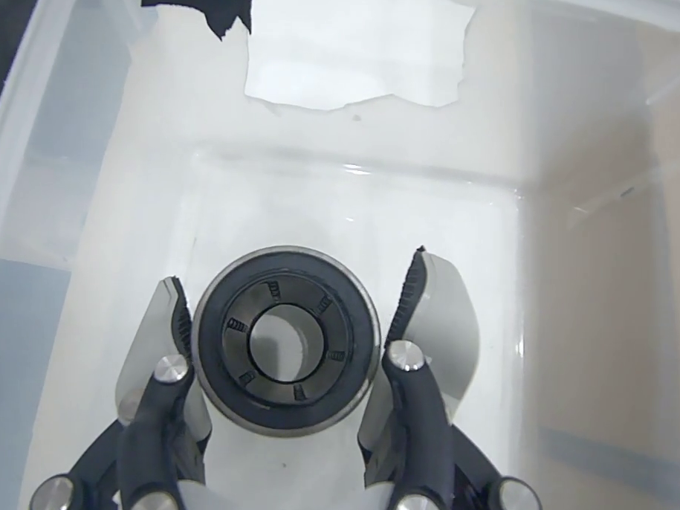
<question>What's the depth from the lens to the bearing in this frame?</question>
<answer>9.8 centimetres.</answer>
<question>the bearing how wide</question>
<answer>5.1 centimetres.</answer>
